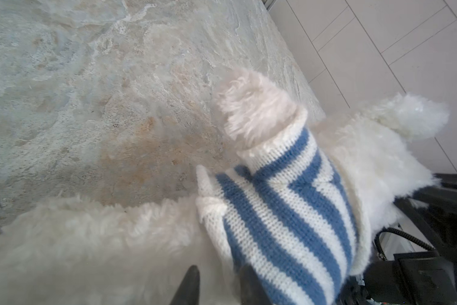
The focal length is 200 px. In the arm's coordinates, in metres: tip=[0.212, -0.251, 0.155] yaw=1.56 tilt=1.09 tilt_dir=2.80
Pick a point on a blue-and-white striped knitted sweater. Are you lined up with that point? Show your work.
Blue-and-white striped knitted sweater: at (279, 216)
Where the gripper would land if it went straight down: (217, 276)
Gap right in the picture: about 0.023 m
Gap up in the picture: about 0.023 m
Picture right, in the arm's axes = (cos(yaw), sin(yaw)) = (cos(1.56), sin(1.56)) = (0.011, 1.000)
Picture up, in the arm's axes = (-sin(yaw), cos(yaw)) = (-1.000, 0.011)
Move = gap right * picture right + gap up * picture up = 0.023 * (0.011, 1.000) + 0.023 * (-1.000, 0.011) = (-0.023, 0.023) m
Target = tip + move = (0.212, -0.251) + (-0.023, 0.023) = (0.189, -0.228) m
Length of the move = sqrt((-0.023)^2 + 0.023^2) = 0.033 m
Lined up (within 0.02 m)? 0.033 >= 0.02, so no
